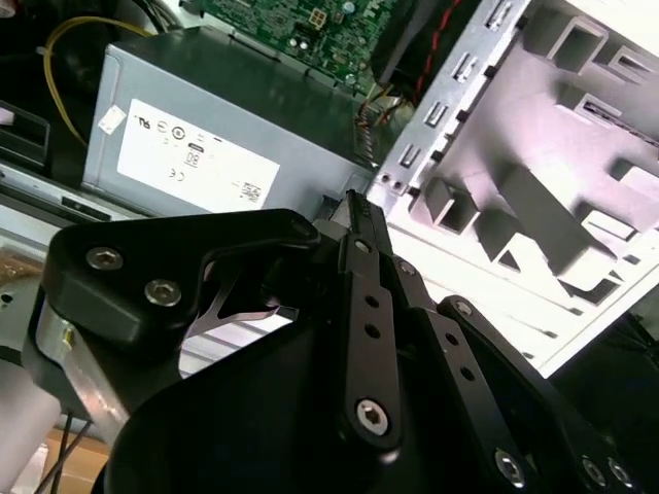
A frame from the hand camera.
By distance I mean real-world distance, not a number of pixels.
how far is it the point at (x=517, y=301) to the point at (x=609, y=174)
Roughly 15.9 cm in a straight line.

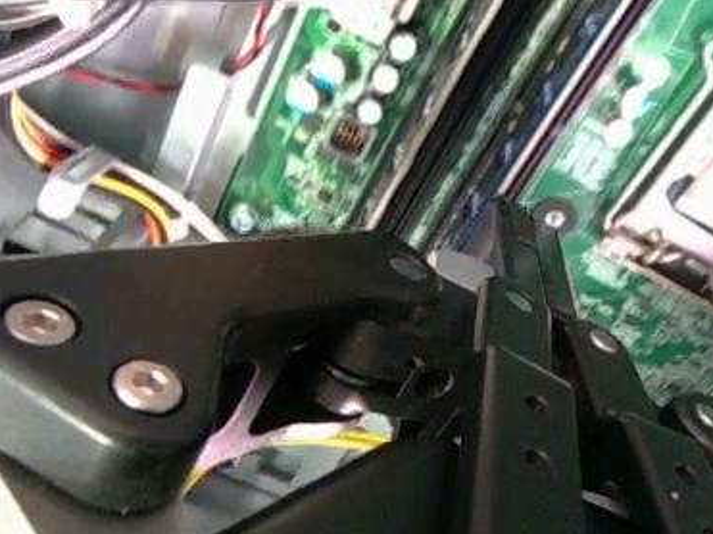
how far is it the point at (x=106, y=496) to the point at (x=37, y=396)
Roughly 1.1 cm in a straight line.

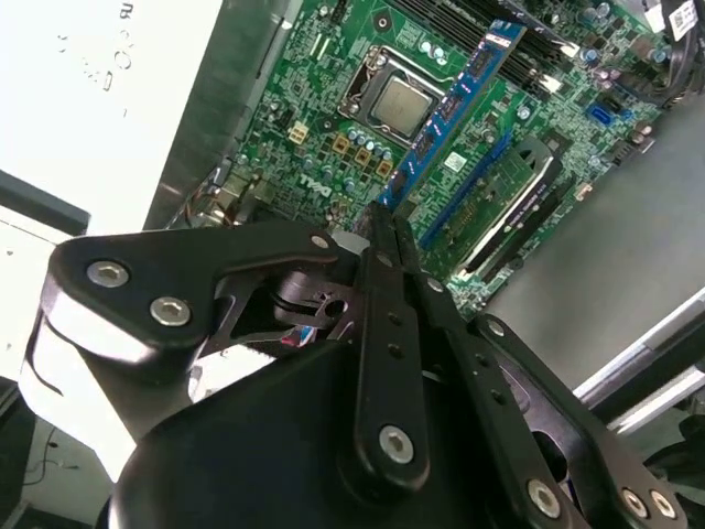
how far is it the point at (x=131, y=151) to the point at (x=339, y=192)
Roughly 18.0 cm in a straight line.

